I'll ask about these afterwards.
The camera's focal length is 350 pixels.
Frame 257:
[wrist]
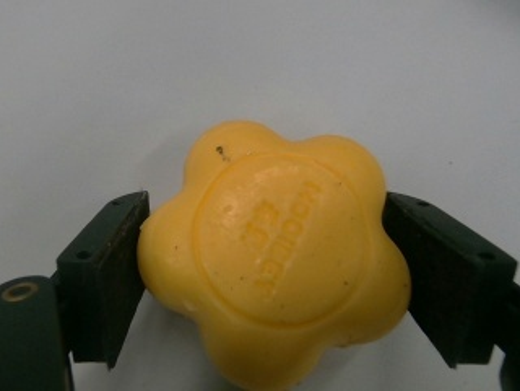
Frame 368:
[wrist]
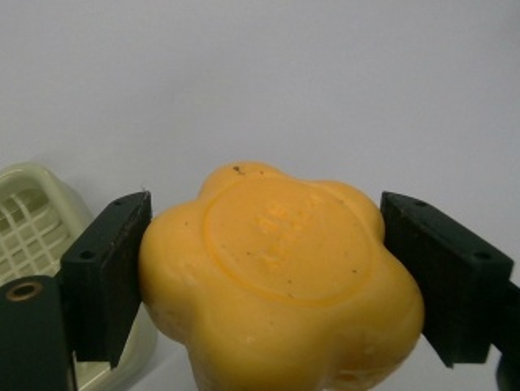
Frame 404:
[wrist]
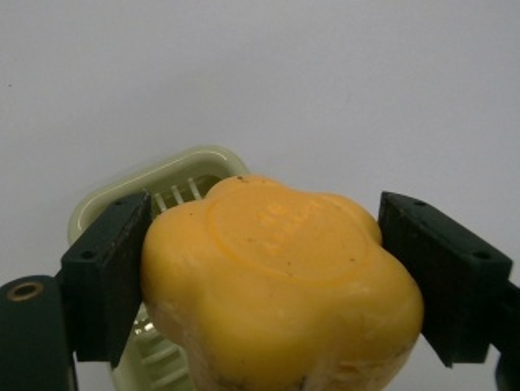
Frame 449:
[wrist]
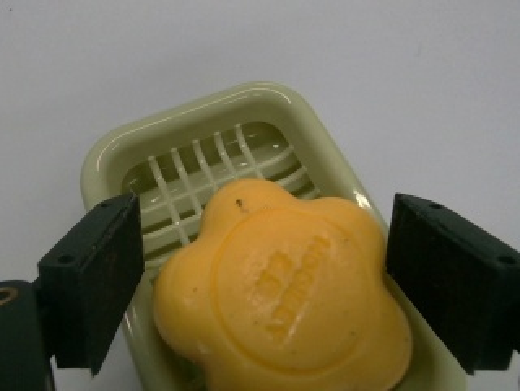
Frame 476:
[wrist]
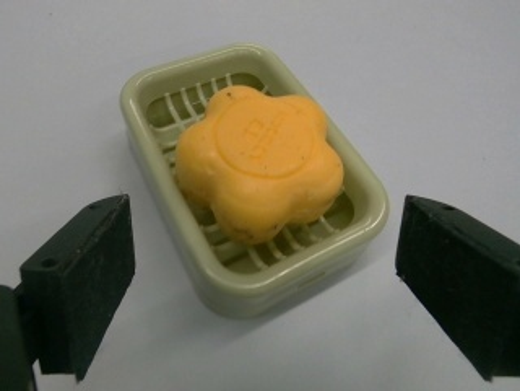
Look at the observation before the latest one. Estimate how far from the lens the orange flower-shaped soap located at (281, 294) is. 8.6 centimetres.
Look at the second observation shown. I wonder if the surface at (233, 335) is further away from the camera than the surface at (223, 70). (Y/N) N.
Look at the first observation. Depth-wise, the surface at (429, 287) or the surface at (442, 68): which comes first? The surface at (429, 287).
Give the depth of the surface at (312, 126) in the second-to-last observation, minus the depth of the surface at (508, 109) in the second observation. -11.9 centimetres.
